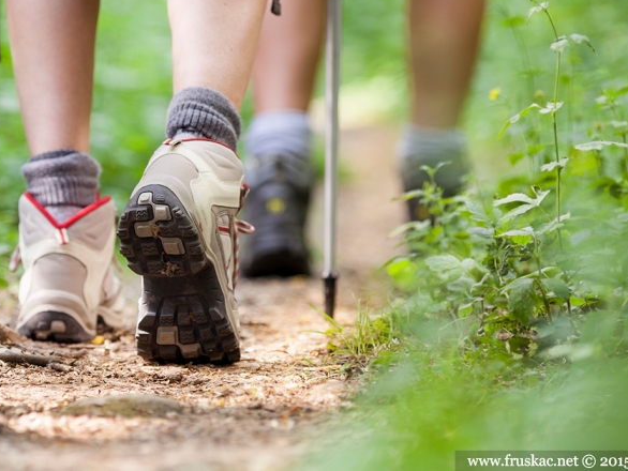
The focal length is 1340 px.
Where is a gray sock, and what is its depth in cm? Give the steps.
Position in the image: (62, 181)
Opposite edges: (20, 172), (99, 188)
Size in pixels = √((99 - 20)² + (188 - 172)²) = 81 px
Physical size ≈ 9.3 cm
Depth = focal length × physical size / size in pixels = 1340 × 9.3 / 81 = 153.9 cm
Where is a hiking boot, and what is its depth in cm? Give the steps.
Position in the image: (185, 251)
Opposite edges: (185, 362), (188, 139)
Size in pixels = √((188 - 185)² + (362 - 139)²) = 223 px
Physical size ≈ 22.7 cm
Depth = focal length × physical size / size in pixels = 1340 × 22.7 / 223 = 136.4 cm
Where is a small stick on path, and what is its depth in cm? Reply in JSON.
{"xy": [19, 358], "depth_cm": 140.9}
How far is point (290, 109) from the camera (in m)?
2.195
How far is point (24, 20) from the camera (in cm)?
156.9
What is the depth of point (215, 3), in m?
1.407
